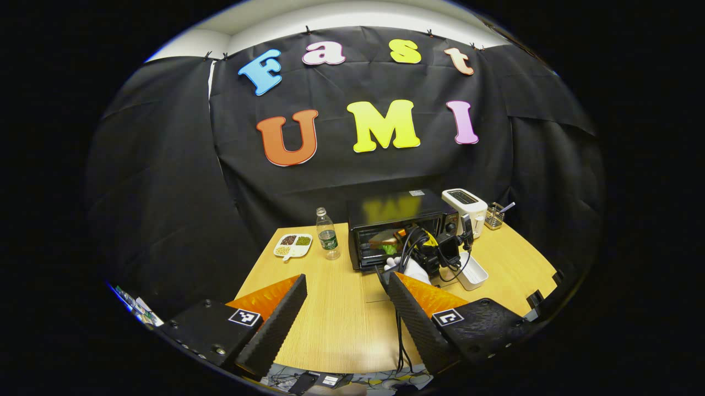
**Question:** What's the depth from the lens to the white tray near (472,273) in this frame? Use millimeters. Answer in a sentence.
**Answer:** In camera coordinates, the white tray near (472,273) has a depth of 384 mm.

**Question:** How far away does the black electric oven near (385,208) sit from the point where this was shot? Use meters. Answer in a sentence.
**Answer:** Measured from the camera, the black electric oven near (385,208) is 0.521 m away.

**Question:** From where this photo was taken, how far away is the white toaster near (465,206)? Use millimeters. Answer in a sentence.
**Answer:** Seen from the camera, the white toaster near (465,206) lies at a depth of 510 mm.

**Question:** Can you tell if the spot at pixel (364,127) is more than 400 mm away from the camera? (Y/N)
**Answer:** Y

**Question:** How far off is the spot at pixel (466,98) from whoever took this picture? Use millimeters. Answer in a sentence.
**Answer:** The distance from the camera to the spot at pixel (466,98) is 632 mm.

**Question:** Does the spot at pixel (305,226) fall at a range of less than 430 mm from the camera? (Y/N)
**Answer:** N

